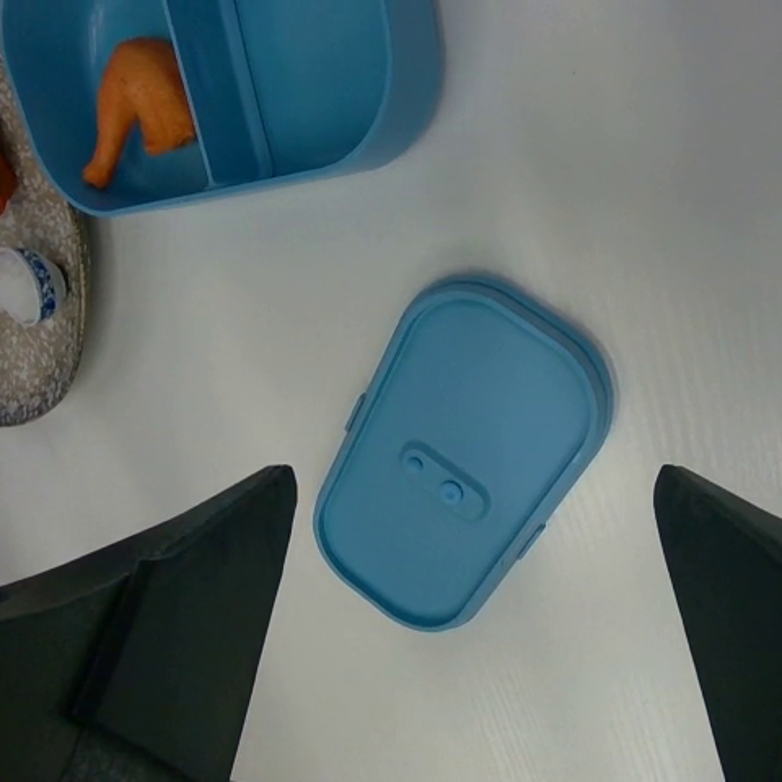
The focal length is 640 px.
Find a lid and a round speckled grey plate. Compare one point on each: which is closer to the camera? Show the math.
Lid: at (483, 414), depth ≈ 27.5 cm
Round speckled grey plate: at (23, 375), depth ≈ 39.7 cm
Comparison: 27.5 < 39.7
Closer to the camera: lid
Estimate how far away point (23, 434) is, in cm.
43.3
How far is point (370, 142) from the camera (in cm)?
22.0
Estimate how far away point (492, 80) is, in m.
0.234
